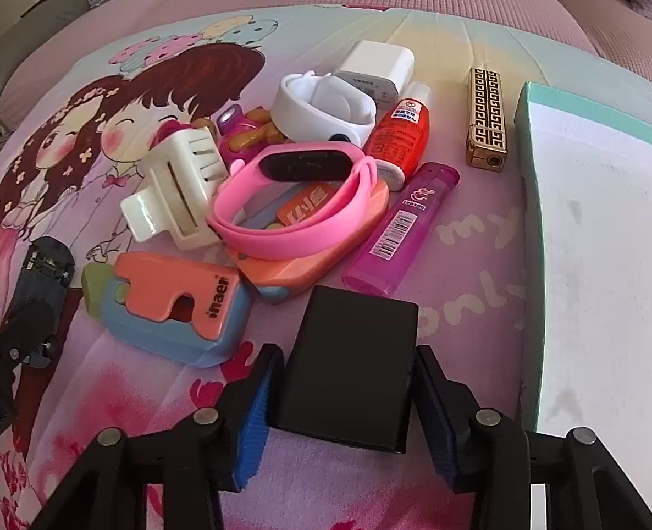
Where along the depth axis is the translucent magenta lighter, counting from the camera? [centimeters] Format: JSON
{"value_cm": 13.1}
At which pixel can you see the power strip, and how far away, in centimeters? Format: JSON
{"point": null, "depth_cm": null}
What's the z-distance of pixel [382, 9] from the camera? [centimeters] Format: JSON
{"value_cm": 26.3}
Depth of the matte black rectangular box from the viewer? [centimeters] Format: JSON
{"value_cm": 10.1}
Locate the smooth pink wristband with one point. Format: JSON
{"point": [292, 211]}
